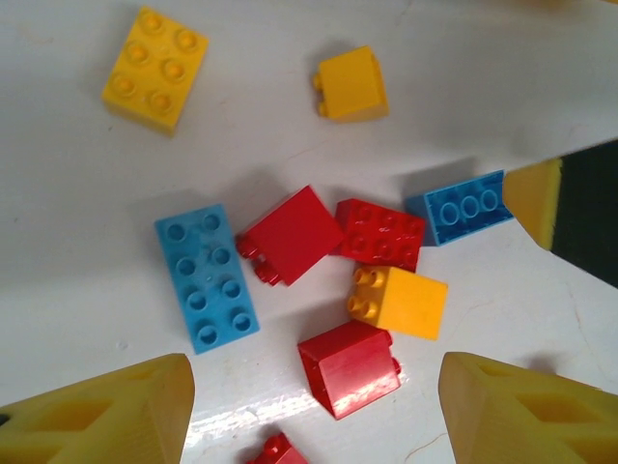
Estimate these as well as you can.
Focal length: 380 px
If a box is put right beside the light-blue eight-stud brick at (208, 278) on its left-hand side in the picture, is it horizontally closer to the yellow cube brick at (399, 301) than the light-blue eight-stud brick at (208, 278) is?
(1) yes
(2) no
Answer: (2) no
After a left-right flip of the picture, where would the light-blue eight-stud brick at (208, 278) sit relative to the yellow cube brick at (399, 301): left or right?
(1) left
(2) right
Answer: (2) right
